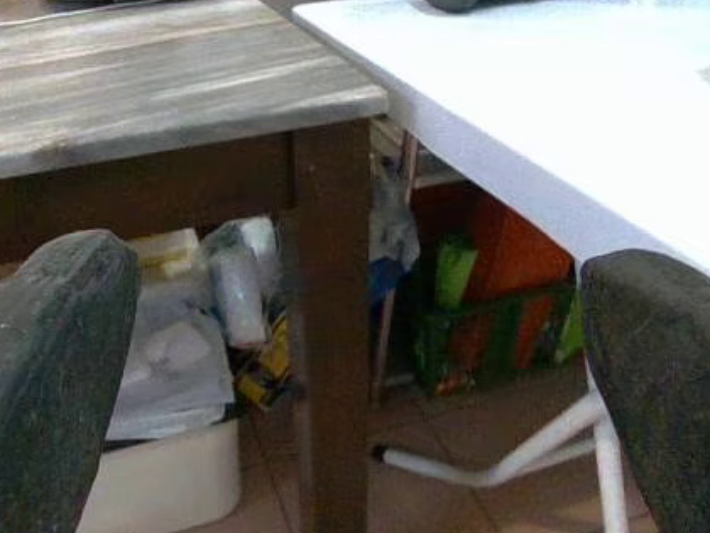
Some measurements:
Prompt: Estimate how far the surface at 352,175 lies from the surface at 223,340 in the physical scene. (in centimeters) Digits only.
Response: 52.9

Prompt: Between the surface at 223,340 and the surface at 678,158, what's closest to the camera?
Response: surface at 678,158

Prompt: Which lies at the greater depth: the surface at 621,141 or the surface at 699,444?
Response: surface at 621,141

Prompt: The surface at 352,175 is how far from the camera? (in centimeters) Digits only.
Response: 53.3

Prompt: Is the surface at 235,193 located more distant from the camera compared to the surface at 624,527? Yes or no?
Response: no

